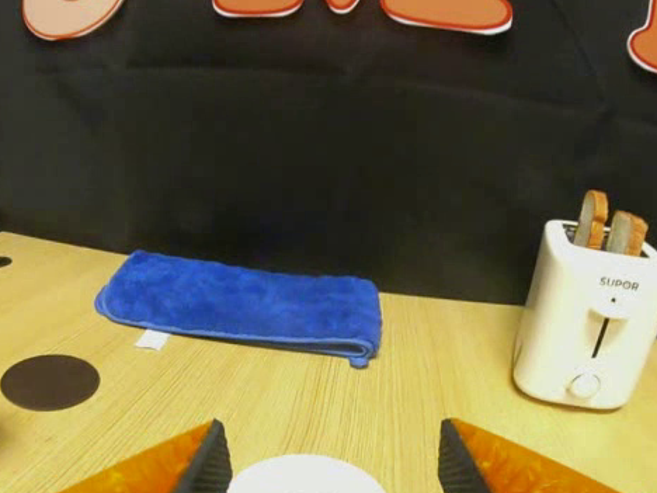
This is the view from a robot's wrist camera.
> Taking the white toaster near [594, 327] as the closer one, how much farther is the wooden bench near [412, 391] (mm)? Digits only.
67
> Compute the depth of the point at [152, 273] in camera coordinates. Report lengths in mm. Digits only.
540
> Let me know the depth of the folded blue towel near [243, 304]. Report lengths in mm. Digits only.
506
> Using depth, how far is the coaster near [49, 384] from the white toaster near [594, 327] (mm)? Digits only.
464
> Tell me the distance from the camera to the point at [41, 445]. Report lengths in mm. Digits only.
242
